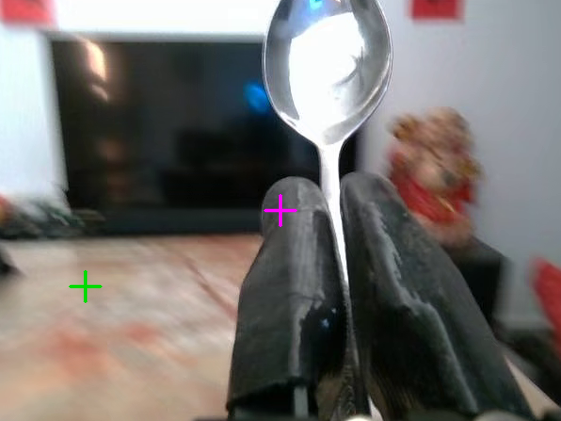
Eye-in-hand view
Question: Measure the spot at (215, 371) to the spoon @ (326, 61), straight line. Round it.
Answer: 14 inches

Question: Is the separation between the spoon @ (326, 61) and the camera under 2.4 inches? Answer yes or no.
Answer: no

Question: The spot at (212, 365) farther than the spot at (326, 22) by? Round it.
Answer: 12 inches

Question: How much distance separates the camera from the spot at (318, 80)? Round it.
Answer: 4 inches

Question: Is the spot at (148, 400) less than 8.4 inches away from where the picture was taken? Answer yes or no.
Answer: no

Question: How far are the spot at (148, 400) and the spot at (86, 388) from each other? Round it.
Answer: 3 inches

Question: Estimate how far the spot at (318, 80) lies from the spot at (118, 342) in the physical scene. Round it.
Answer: 17 inches

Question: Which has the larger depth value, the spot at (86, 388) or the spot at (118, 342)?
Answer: the spot at (118, 342)

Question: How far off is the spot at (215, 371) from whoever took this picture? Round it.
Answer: 16 inches

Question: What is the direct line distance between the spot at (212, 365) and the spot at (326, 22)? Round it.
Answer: 15 inches

